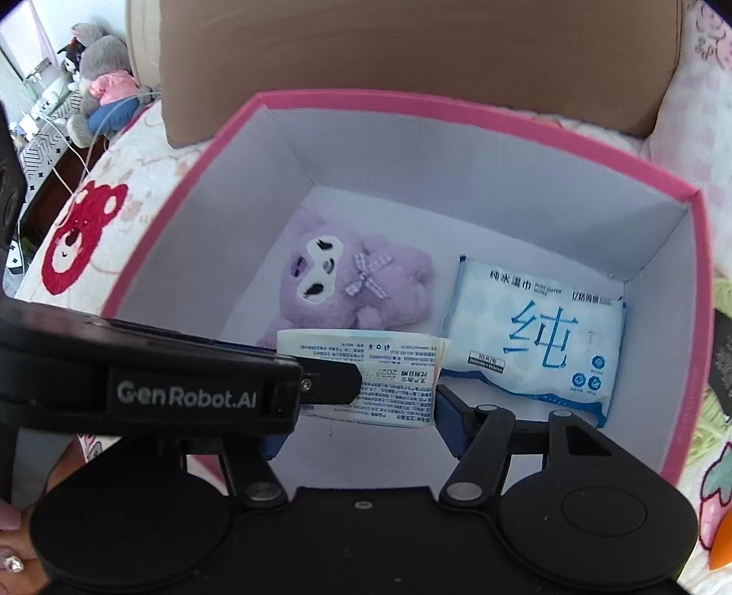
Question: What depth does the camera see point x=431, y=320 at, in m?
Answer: 0.221 m

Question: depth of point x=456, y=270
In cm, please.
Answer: 22.9 cm

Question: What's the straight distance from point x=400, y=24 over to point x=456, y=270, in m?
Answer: 0.220 m

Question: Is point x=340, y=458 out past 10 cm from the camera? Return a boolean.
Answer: true

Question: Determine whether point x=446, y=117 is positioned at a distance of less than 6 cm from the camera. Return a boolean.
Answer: false

